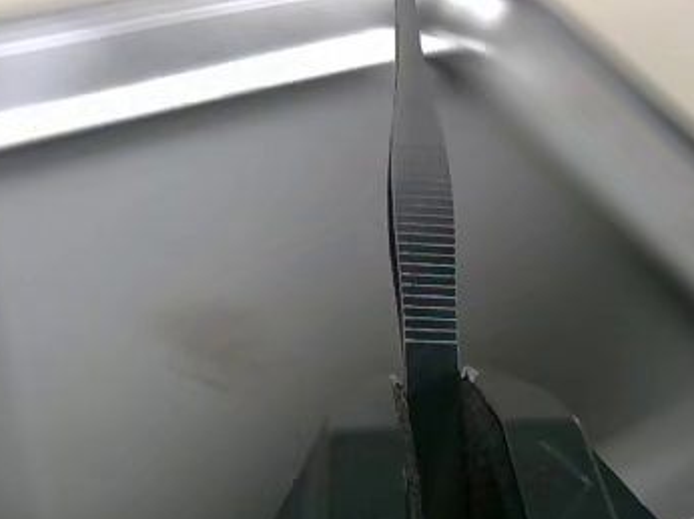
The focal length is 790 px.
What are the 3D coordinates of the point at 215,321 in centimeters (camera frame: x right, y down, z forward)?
(-3.4, 1.6, 20.3)

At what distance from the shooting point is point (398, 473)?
6.9 cm

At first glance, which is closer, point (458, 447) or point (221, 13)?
point (458, 447)

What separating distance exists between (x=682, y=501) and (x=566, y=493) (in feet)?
0.43

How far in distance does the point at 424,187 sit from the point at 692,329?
14.5 cm

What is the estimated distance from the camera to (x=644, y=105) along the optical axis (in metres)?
0.27

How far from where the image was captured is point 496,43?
28.4cm

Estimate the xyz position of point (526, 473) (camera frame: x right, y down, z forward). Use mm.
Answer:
(16, 19, 68)

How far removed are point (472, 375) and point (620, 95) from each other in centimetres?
21.0

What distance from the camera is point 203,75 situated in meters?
0.27

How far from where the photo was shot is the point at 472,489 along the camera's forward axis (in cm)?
8.2

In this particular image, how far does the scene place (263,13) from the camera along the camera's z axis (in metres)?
0.27

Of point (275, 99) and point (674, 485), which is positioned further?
point (275, 99)

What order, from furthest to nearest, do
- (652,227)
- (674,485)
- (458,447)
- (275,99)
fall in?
(275,99) > (652,227) > (674,485) > (458,447)

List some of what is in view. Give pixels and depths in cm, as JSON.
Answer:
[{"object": "slim serrated instrument", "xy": [422, 239], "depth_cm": 10.1}]

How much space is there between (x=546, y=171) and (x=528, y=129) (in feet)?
0.06

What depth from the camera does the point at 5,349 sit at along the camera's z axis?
0.623ft

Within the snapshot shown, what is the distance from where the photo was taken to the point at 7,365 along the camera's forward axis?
18.7cm
